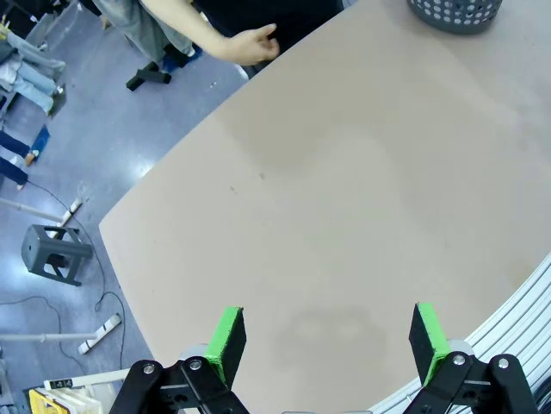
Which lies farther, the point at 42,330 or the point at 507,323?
the point at 42,330

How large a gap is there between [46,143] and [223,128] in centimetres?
292.6

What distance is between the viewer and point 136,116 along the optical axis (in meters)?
1.988

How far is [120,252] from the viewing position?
0.605 metres

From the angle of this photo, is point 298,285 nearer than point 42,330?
Yes

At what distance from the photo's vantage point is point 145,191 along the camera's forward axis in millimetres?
615

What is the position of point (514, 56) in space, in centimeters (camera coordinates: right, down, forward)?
(44.8, -28.9, 40.4)

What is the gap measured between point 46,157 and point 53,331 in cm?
161.3

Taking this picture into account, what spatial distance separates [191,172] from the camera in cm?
58.0

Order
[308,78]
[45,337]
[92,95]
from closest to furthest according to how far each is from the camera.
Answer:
[308,78]
[45,337]
[92,95]

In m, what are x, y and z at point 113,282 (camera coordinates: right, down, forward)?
(-1.006, 0.442, 1.731)

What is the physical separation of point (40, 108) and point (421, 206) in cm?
394.1

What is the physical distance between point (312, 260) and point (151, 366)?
388mm

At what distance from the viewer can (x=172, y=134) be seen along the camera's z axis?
1.816 meters

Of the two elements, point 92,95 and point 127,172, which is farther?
point 92,95

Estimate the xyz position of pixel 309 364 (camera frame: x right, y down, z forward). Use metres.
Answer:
(0.052, 0.230, 0.429)

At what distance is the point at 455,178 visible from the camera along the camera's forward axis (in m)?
0.413

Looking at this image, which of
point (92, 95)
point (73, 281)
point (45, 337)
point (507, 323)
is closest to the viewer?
point (507, 323)

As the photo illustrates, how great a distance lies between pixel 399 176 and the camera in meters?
0.444

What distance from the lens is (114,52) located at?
2.366 metres

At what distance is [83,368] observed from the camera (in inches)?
66.67

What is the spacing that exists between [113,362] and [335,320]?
5.886 feet

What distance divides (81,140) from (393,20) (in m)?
2.507
